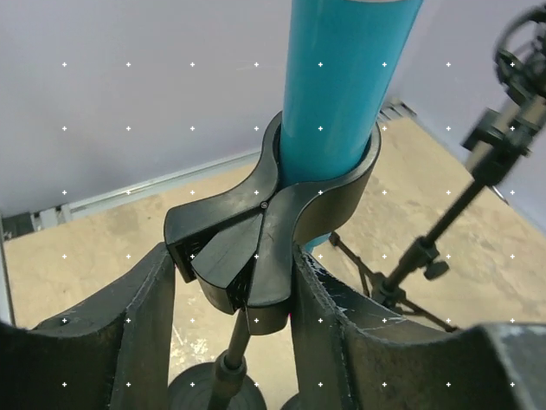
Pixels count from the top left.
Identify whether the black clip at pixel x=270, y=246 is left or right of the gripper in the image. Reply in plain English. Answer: To bring the tool in line with the black clip at pixel x=270, y=246, nudge it right.
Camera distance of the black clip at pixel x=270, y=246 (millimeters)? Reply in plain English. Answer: Relative to the camera, the black clip at pixel x=270, y=246 sits at a depth of 124 millimetres.
